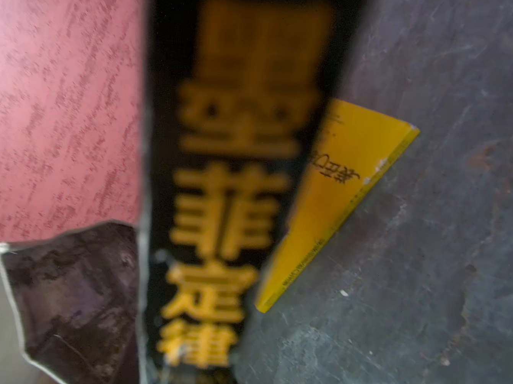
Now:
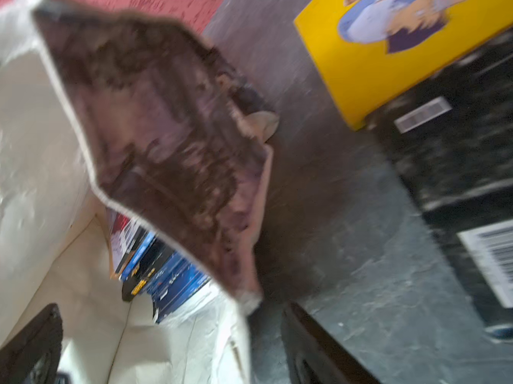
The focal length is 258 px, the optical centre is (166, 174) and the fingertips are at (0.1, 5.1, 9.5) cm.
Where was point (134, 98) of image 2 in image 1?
[65, 283]
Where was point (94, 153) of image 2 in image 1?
[25, 327]
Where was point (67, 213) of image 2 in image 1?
out of view
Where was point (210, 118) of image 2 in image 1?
[129, 287]
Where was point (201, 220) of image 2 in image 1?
[101, 370]
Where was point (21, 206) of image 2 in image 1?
out of view
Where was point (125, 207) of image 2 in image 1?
[40, 364]
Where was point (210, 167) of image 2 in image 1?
[124, 327]
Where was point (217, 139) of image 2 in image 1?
[134, 302]
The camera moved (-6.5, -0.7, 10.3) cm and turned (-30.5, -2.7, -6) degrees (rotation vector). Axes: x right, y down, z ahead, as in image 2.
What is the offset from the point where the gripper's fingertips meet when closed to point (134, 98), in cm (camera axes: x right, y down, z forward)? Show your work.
Match in image 1: (65, 283)
Lens distortion: small
With the camera's turn undone = (65, 283) rotated by (30.5, 2.7, 6) degrees = (82, 130)
Shift in x = 82 - 134 = -52 px
Pixels from centre = 82 - 166 = -84 px
Depth = (focal length * move right - pixels from centre * move ahead) / shift = (258 * (-6.5) - (-84) * 10.3) / (-52) = (-1677 - (-865.2)) / (-52) = -811.8 / (-52) = 15.6 cm
Right of the camera ≈ -1.9 cm
Down from the camera ≈ -4.3 cm
Offset = (right, down, depth) - fingertips = (-1.9, -4.3, 15.6) - (0.1, 5.1, 9.5) = (-2.0, -9.4, 6.1) cm
Between the fingers? no
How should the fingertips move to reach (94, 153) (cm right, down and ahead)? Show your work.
Match in image 1: (25, 327)
Lens distortion: small, but non-square pixels can throw off triangulation
Estimated depth ≈ 11.1 cm
Right of the camera = (x - centre x) * depth / focal length = (94 - 166) * 11.1 / 258 = -3.1 cm
Down from the camera = (y - centre y) * depth / focal length = (153 - 174) * 11.1 / 258 = -0.9 cm
Offset = (right, down, depth) - fingertips = (-3.1, -0.9, 11.1) - (0.1, 5.1, 9.5) = (-3.2, -6.0, 1.6) cm
Between the fingers? no
